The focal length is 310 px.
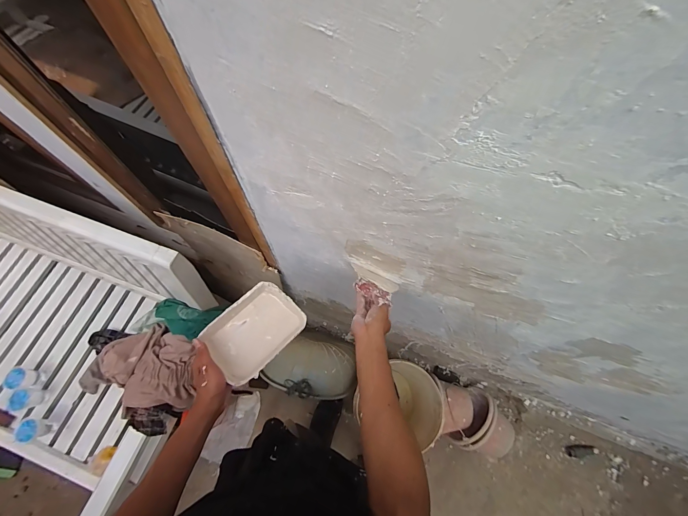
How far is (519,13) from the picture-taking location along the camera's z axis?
0.206 meters

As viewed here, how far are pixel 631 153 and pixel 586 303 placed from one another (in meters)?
0.330

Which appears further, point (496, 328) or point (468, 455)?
point (468, 455)

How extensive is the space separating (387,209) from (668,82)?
1.001 feet

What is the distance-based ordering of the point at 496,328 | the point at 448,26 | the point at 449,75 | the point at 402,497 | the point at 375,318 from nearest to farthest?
the point at 448,26
the point at 449,75
the point at 402,497
the point at 375,318
the point at 496,328

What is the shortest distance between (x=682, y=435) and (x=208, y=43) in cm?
164.9

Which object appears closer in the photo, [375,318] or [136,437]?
[375,318]

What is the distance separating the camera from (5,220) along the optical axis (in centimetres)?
123.4

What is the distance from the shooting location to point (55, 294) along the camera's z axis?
1.230m

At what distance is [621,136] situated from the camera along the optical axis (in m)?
0.252

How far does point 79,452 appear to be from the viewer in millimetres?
1039

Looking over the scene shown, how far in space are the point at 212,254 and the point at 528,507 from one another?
174.9 cm

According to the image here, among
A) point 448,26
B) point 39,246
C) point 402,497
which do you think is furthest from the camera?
point 39,246

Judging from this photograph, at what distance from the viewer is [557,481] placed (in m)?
1.374

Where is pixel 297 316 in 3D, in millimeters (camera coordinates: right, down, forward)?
(-89, 112, 598)

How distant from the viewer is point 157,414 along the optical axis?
938 mm

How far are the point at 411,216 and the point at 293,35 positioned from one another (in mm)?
272

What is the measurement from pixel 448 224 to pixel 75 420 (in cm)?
136.6

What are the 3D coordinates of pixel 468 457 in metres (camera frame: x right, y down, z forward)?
(0.560, 0.904, 1.407)

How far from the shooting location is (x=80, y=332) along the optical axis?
1.152 metres

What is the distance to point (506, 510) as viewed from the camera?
1354mm

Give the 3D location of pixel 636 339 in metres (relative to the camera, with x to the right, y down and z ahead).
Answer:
(0.521, 0.144, 0.554)
